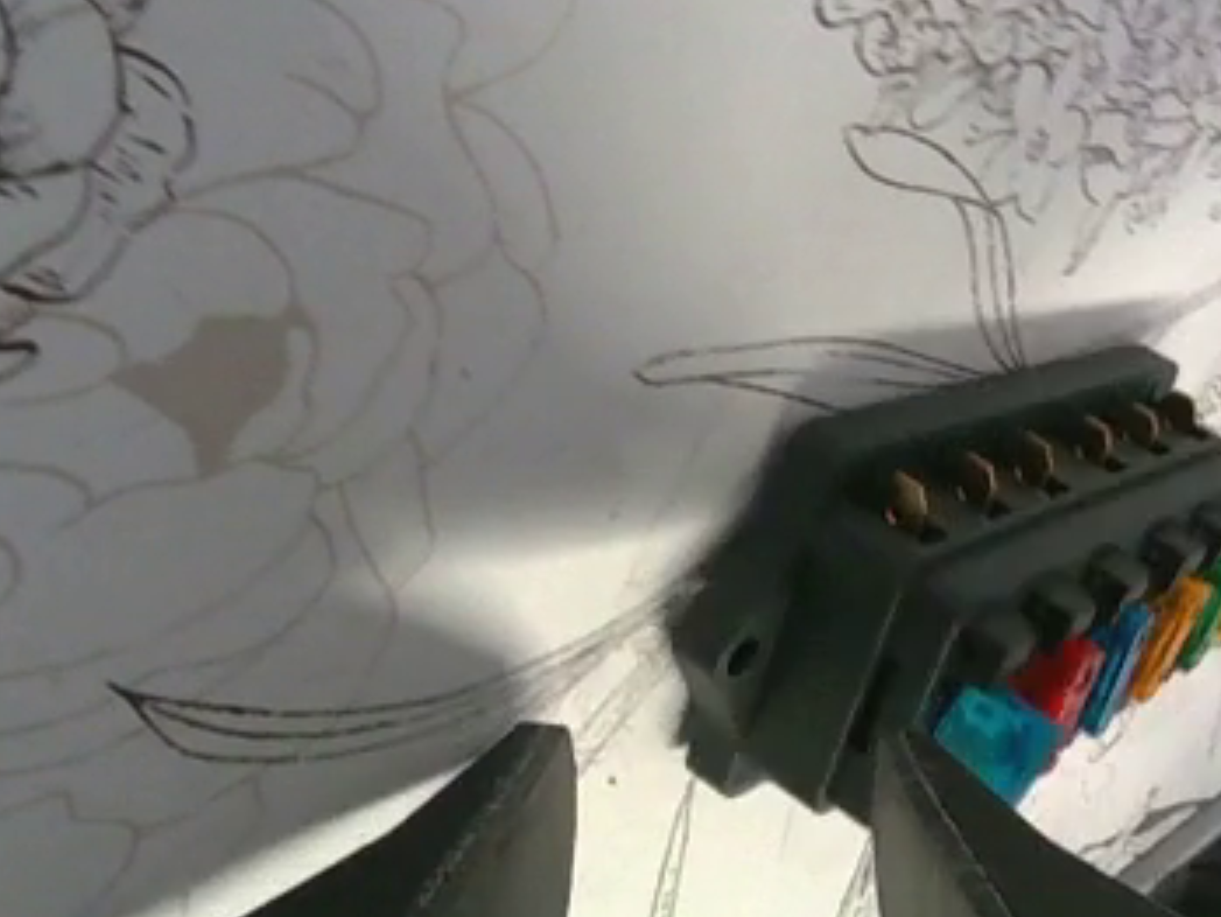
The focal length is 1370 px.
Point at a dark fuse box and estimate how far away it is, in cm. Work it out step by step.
Pixel: (925, 540)
Endpoints: (826, 417), (1009, 672)
Span in pixels = √((1009 - 826)² + (672 - 417)²) = 314 px
True span ≈ 3.7 cm
Distance = focal length × true span / span in pixels = 1370 × 3.7 / 314 = 16.1 cm
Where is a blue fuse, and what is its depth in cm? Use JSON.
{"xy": [995, 733], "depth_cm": 16.1}
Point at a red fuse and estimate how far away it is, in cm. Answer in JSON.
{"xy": [1058, 680], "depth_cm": 16.8}
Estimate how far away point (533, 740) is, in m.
0.139
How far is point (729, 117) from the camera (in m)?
0.125
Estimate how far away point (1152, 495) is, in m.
0.196
